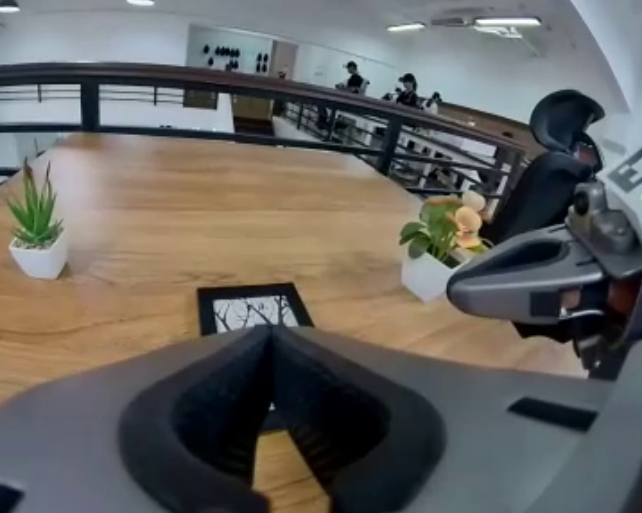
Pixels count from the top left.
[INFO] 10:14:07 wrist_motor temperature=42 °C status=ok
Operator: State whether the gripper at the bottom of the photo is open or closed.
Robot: The gripper's fingertips are together, so it is closed.
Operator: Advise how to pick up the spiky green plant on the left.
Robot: Grip its pot gently, keeping it upright.
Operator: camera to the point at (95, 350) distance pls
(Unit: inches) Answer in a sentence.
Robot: In this image, the depth of the point at (95, 350) is roughly 7.4 inches.
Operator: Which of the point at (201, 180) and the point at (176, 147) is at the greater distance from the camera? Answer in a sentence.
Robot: For the point at (201, 180) versus the point at (176, 147), the deeper object is the point at (176, 147).
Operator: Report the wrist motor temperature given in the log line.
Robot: The wrist motor temperature is 42 °C.
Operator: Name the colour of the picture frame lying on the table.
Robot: Black.
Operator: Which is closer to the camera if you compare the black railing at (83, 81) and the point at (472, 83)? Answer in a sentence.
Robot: Measured from the camera, the closer of the black railing at (83, 81) and the point at (472, 83) is the black railing at (83, 81).
